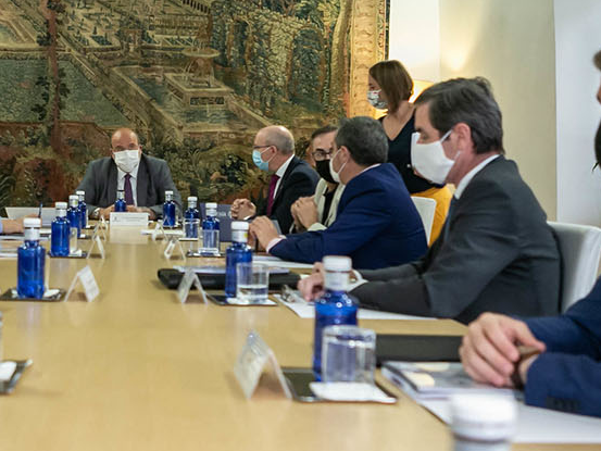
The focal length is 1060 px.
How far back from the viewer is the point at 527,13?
24.0 feet

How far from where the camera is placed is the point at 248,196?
28.2 ft

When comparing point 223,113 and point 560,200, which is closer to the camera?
point 560,200

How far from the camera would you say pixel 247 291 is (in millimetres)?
2936

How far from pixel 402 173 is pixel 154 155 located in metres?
2.58

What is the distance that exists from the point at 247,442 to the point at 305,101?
288 inches

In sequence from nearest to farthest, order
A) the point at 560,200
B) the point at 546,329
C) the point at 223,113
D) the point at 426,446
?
1. the point at 426,446
2. the point at 546,329
3. the point at 560,200
4. the point at 223,113

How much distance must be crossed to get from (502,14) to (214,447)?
264 inches

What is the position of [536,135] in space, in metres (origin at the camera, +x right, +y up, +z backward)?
(1.48, 0.58, -7.17)

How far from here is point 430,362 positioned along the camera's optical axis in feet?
6.79

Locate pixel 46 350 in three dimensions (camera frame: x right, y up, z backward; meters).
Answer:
(-0.51, -0.26, -2.10)

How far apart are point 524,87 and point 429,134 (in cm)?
447

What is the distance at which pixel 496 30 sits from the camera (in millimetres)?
7858

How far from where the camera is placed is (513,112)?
7510 mm

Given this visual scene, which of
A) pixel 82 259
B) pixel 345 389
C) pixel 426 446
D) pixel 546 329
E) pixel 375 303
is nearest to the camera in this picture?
pixel 426 446

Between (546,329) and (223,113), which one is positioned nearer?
(546,329)

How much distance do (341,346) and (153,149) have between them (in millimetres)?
6727

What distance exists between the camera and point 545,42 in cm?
705

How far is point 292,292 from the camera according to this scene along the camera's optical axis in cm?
309

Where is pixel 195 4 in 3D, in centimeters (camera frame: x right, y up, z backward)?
(-85, 178, -852)

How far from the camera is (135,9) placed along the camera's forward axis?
8.44 metres

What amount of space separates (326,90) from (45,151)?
2324 mm

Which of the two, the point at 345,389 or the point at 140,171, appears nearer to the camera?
the point at 345,389
